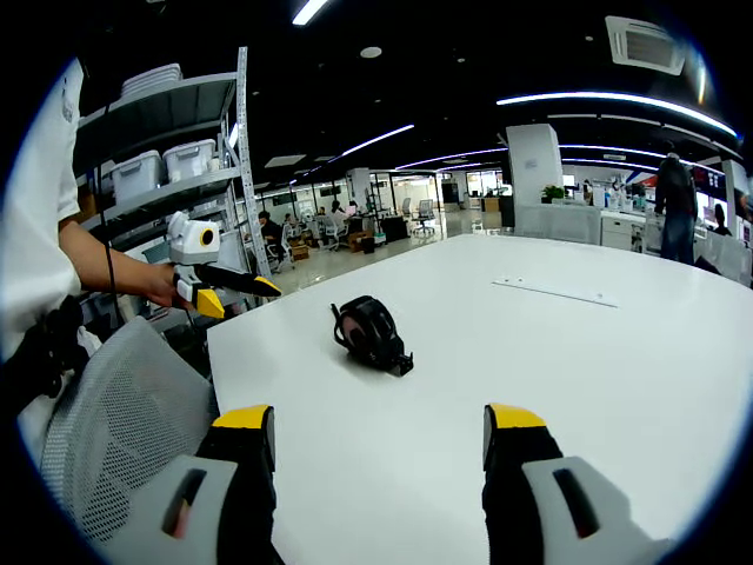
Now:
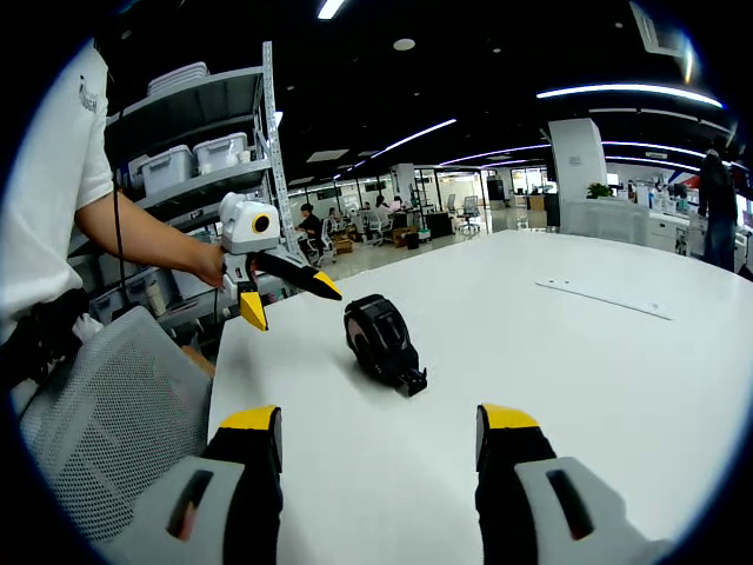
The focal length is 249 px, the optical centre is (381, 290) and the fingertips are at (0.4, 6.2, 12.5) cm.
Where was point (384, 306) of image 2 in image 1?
[375, 304]
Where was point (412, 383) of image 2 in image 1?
[402, 365]
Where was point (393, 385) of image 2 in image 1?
[385, 369]
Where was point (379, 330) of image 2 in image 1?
[374, 324]
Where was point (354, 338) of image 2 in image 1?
[349, 333]
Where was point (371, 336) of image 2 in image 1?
[367, 329]
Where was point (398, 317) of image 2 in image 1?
[387, 312]
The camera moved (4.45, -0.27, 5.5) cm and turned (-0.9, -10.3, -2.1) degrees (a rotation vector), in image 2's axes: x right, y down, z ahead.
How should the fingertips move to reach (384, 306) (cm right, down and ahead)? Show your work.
Same point in image 1: (375, 304)
Lens distortion: small
Corrected for the turn = (375, 304) rotated by (0.9, 10.3, 2.1) degrees = (420, 301)
Shift in x = 420 - 384 = 36 px
Pixels from centre = 420 - 381 = 39 px
Depth = (focal length * move right - pixels from centre * move ahead) / shift = (249 * 4.45 - 39 * 5.5) / 36 = (1108.05 - 214.5) / 36 = 893.55 / 36 = 24.8 cm
Right of the camera = (x - centre x) * depth / focal length = (384 - 381) * 24.8 / 249 = 0.3 cm
Down from the camera = (y - centre y) * depth / focal length = (306 - 290) * 24.8 / 249 = 1.6 cm
Offset = (right, down, depth) - fingertips = (0.3, 1.6, 24.8) - (0.4, 6.2, 12.5) = (-0.1, -4.6, 12.3) cm
If I closed now, would that point be between the fingertips? no
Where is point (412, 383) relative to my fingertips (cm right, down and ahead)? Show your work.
Same point in image 1: (402, 365)
Lens distortion: small
Corrected for the turn = (402, 365) rotated by (0.9, 10.3, 2.1) degrees = (445, 365)
Shift in x = 445 - 412 = 33 px
Pixels from centre = 445 - 381 = 64 px
Depth = (focal length * move right - pixels from centre * move ahead) / shift = (249 * 4.45 - 64 * 5.5) / 33 = (1108.05 - 352) / 33 = 756.05 / 33 = 22.9 cm
Right of the camera ≈ 3.1 cm
Down from the camera ≈ 9.0 cm
Offset = (right, down, depth) - fingertips = (3.1, 9.0, 22.9) - (0.4, 6.2, 12.5) = (2.7, 2.8, 10.4) cm
If I closed now, would that point be between the fingertips? no
